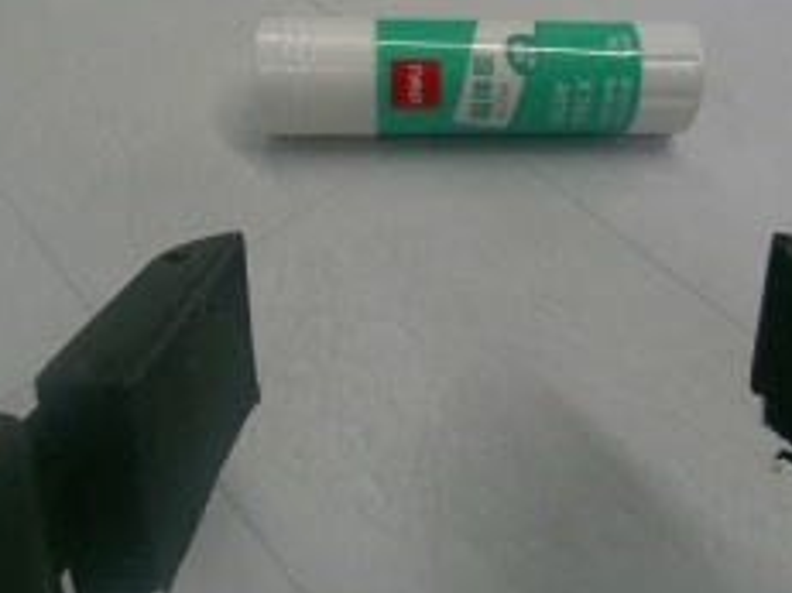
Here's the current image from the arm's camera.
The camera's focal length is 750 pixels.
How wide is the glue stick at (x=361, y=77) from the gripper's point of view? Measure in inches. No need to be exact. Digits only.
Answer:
1
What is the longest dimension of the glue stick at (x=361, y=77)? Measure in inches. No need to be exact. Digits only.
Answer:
4
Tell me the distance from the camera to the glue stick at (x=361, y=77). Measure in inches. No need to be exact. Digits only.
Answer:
6
